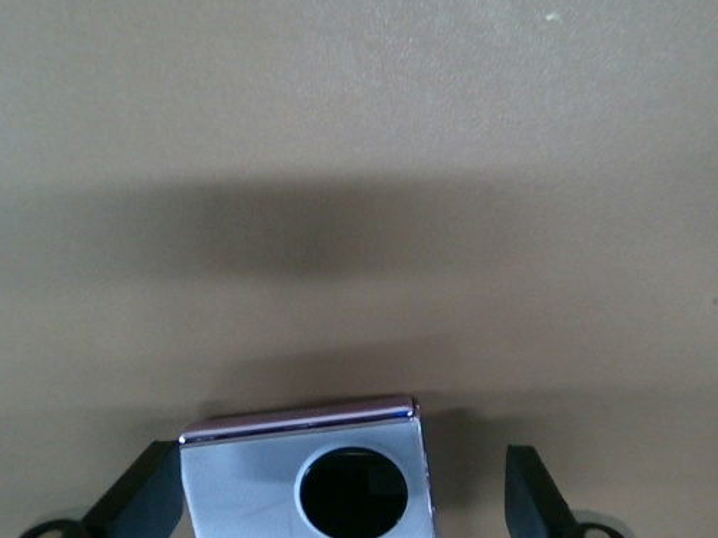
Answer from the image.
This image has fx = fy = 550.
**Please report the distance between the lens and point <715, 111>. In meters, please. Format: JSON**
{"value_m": 0.150}

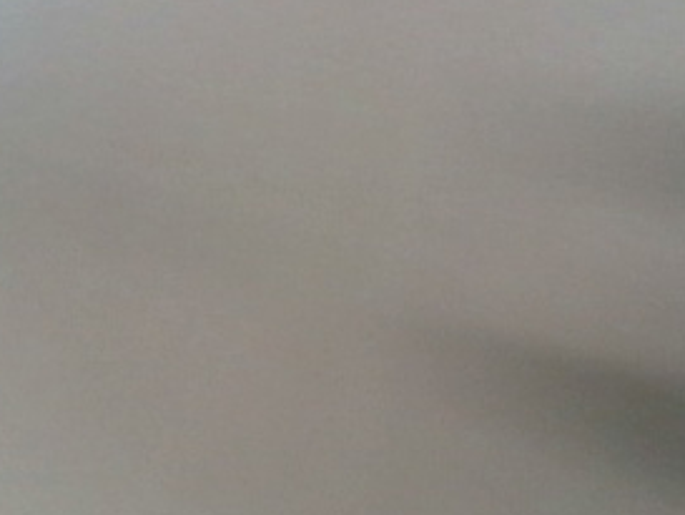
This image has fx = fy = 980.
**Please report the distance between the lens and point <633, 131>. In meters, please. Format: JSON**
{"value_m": 0.316}

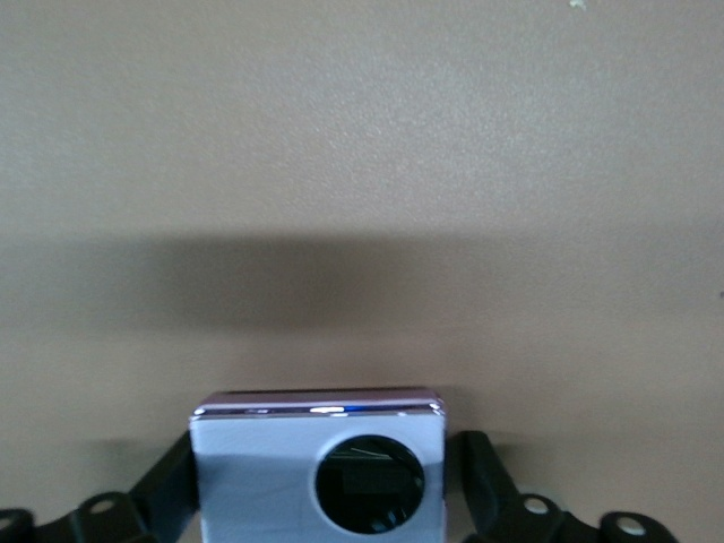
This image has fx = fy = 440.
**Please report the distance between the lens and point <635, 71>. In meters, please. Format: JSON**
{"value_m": 0.124}

